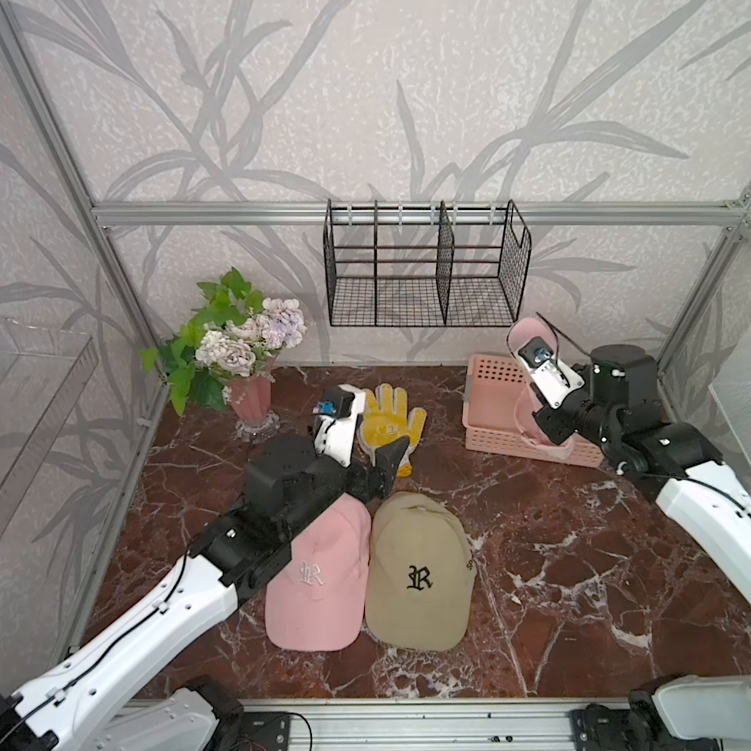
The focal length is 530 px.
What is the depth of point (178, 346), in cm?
81.7
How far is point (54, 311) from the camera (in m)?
0.894
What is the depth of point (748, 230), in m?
0.961
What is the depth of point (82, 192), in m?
0.910
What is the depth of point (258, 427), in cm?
108.2
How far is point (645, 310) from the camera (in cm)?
116.4
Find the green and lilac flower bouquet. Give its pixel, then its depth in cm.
(235, 333), 86.6 cm
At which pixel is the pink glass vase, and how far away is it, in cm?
(257, 422), 107.1 cm
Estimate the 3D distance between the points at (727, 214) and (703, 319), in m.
0.246
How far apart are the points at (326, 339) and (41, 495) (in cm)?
63.1
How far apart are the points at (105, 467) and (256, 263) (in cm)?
50.8
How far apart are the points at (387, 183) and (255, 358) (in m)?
0.396
